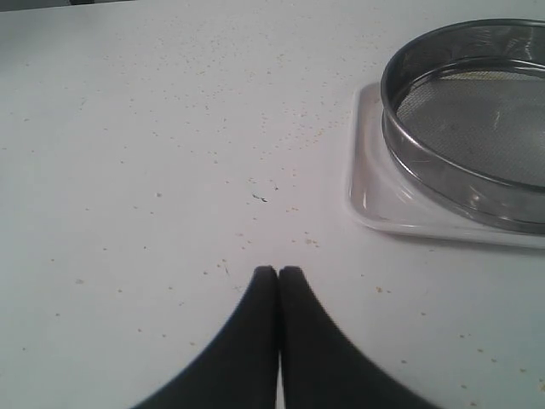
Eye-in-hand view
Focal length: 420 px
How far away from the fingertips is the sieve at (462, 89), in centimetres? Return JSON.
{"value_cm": 35.2}

